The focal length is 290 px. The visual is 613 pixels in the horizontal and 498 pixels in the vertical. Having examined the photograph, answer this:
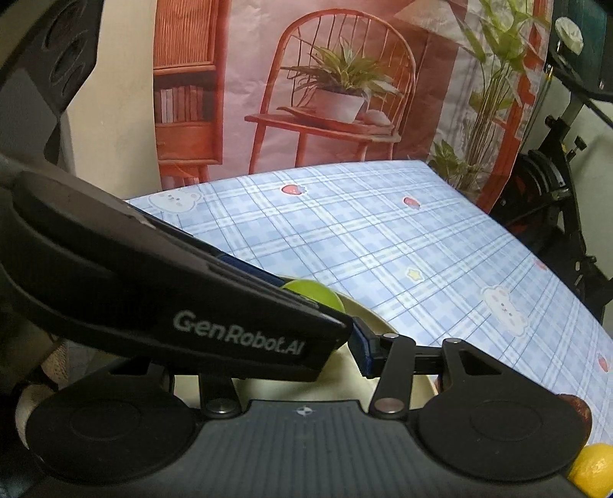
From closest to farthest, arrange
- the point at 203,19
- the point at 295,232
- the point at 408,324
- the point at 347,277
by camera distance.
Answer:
1. the point at 408,324
2. the point at 347,277
3. the point at 295,232
4. the point at 203,19

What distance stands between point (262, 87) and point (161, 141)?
1.077ft

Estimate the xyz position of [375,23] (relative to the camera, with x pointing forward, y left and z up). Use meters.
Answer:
(0.554, -0.185, 0.596)

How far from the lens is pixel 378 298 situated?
0.22 m

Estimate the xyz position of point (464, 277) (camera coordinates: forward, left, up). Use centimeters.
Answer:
(25.8, -16.2, -2.5)

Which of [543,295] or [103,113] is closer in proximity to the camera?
[543,295]

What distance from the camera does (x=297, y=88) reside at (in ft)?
2.20

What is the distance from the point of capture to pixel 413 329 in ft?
0.66

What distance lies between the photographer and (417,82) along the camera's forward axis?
666 millimetres

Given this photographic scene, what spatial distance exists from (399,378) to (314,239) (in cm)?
20.6

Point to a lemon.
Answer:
(592, 468)

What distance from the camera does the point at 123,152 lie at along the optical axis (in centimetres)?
71.4

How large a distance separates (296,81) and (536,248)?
3.345 ft

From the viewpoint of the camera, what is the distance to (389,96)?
69.8 cm

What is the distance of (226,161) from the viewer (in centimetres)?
78.3

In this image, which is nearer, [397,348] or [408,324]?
[397,348]

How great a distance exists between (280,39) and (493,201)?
0.94m

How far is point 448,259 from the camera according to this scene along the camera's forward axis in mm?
277
